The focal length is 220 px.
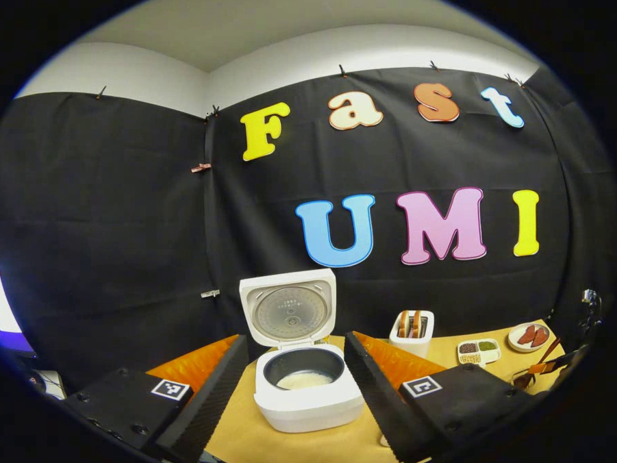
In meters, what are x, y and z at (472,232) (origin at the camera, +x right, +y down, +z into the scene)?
(0.626, -0.001, 0.665)

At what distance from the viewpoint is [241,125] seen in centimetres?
101.3

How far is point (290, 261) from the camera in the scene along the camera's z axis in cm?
94.7

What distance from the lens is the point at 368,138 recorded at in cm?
81.3

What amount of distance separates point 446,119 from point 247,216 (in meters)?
1.04

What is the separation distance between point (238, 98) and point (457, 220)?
1335mm

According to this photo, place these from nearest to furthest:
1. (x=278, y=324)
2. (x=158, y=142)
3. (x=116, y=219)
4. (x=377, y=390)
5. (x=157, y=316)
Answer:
(x=377, y=390)
(x=278, y=324)
(x=116, y=219)
(x=157, y=316)
(x=158, y=142)

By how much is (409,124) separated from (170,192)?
1.13 metres

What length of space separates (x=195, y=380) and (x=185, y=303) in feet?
3.30

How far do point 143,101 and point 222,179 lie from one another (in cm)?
77.7

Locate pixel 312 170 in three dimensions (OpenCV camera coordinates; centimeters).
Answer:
(2.1, -29.3, 90.1)

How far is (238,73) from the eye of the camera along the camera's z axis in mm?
1096

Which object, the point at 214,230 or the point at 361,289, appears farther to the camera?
the point at 214,230

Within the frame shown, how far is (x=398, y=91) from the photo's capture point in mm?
735

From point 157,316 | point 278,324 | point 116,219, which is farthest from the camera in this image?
point 157,316

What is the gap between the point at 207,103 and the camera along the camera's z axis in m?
1.14

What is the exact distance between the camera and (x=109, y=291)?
0.56 meters

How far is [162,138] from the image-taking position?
2.804ft

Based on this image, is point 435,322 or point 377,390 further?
point 435,322

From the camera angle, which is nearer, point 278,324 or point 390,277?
point 278,324

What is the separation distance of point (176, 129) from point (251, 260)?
0.93 metres

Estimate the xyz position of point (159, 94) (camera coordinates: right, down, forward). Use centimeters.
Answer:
(-88.3, -98.0, 85.9)

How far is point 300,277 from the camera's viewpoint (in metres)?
0.51
